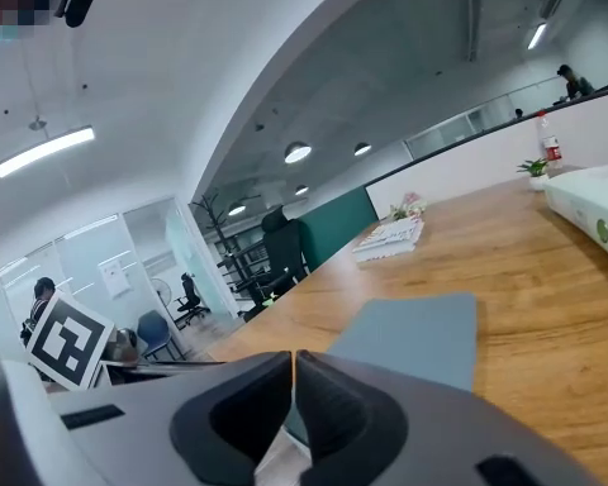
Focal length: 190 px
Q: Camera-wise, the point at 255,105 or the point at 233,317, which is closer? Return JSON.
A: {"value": "point at 255,105"}
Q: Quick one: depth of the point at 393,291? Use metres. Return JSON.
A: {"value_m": 0.31}
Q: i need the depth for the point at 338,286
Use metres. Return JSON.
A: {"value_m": 0.43}
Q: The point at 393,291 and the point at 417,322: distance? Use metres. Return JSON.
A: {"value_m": 0.11}
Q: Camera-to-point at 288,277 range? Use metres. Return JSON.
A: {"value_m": 1.44}
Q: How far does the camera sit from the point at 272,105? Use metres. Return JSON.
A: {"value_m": 3.04}
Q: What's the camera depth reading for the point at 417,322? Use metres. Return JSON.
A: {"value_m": 0.20}
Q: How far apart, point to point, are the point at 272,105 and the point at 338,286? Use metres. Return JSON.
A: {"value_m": 3.71}
